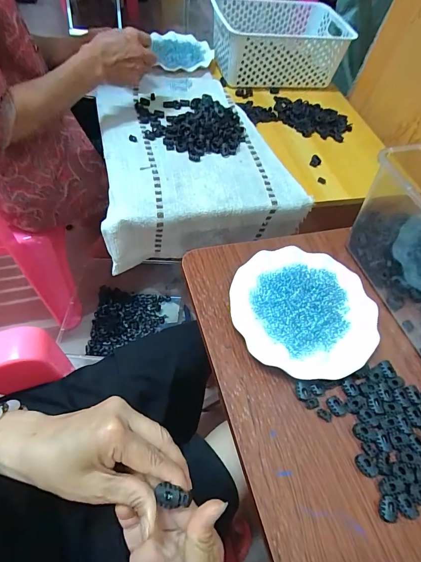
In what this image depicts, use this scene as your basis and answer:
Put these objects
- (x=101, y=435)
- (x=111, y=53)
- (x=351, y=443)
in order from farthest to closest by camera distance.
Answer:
(x=111, y=53) → (x=351, y=443) → (x=101, y=435)

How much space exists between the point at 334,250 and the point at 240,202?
0.588 feet

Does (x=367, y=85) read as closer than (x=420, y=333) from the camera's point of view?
No

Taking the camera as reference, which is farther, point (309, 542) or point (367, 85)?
point (367, 85)

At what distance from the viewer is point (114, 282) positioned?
996 millimetres

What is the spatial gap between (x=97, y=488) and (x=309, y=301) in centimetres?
31.2

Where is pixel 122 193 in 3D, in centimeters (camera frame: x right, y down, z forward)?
(-15.4, -15.2, 57.4)

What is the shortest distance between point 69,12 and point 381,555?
2537 millimetres

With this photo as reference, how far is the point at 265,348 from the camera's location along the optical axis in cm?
38.4

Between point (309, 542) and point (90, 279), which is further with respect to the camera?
point (90, 279)

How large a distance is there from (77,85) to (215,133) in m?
0.258

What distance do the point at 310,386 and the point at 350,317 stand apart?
0.115 m

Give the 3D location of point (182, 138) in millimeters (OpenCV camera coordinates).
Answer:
(-56, -275, 652)

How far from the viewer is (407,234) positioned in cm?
49.9

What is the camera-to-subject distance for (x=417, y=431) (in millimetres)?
356

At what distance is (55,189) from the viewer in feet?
2.173

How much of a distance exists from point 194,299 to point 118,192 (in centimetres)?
26.8

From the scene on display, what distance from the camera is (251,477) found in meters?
0.319

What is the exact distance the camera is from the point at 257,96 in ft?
2.703

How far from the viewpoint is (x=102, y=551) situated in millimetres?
327

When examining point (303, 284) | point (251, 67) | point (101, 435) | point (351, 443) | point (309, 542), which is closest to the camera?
point (101, 435)

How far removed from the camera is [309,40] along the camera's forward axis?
806 mm

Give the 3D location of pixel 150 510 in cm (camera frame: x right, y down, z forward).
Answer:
(-4.5, 17.1, 23.0)
